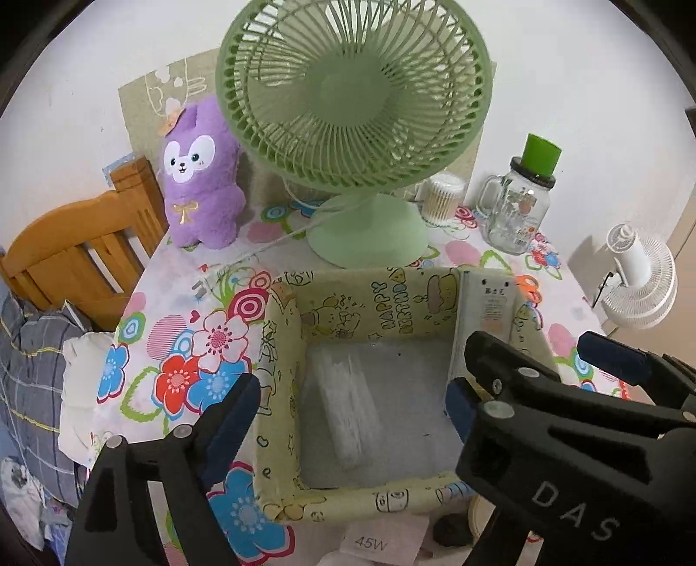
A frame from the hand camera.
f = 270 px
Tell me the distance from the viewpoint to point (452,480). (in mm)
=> Point (452,480) sits about 111 mm away.
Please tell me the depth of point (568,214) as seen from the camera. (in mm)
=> It's roughly 469 mm from the lens.
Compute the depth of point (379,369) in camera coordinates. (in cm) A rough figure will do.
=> Close to 24 cm.
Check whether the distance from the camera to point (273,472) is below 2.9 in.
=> No.
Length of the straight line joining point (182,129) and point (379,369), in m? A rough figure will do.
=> 0.39 m or so.
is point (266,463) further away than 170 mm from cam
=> No.
